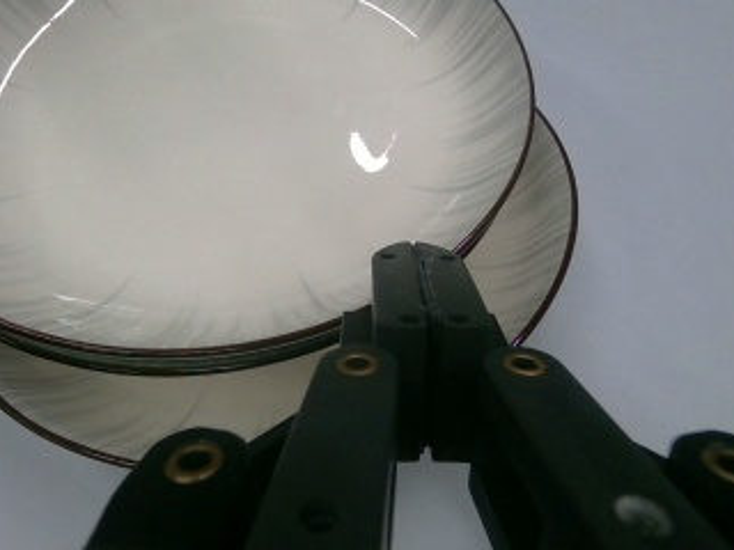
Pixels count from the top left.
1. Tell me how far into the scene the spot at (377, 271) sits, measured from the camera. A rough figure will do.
about 10cm
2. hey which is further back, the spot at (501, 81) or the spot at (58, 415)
the spot at (501, 81)
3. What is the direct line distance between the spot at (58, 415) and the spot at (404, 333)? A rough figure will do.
about 7cm
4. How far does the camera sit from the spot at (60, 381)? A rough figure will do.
about 11cm
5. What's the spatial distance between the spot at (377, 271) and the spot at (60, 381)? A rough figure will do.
about 7cm
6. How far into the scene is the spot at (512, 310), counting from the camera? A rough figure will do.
about 12cm
